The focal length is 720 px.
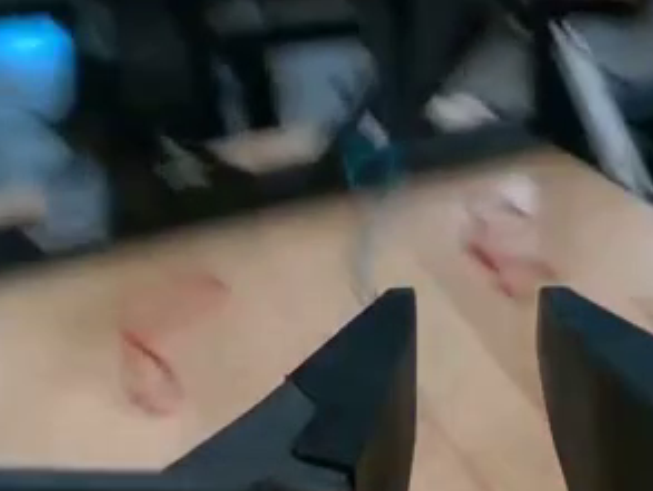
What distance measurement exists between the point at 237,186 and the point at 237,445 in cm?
54.9

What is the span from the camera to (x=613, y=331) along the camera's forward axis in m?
0.085

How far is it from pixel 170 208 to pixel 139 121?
0.075 meters

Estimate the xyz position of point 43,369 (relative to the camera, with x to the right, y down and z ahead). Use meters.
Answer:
(-0.165, 0.072, 0.454)

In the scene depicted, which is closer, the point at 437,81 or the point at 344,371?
the point at 344,371

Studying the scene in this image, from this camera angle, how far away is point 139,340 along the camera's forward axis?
0.467 m

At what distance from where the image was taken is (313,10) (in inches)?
40.33

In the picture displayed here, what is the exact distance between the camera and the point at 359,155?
604mm

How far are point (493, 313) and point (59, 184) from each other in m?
0.407

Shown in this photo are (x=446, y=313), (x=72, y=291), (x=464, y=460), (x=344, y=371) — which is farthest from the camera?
(x=72, y=291)

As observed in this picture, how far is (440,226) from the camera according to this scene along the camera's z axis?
538 millimetres

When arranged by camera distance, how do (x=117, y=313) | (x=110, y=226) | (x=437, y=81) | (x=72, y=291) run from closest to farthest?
(x=437, y=81) → (x=117, y=313) → (x=72, y=291) → (x=110, y=226)

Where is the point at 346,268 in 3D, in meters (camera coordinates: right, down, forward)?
(0.015, 0.016, 0.502)

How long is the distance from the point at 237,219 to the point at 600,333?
521 mm

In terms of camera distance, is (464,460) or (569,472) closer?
(569,472)

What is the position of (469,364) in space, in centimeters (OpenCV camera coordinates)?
(7.8, 6.5, 39.2)

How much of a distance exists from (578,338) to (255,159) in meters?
0.574

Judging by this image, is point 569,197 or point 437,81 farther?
point 569,197

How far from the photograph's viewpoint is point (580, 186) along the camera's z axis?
22.10 inches

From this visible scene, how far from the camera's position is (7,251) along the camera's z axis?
0.569 metres

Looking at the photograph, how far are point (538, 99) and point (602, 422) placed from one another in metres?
0.587

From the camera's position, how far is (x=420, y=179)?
619mm

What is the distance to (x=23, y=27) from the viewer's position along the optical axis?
3.494 ft
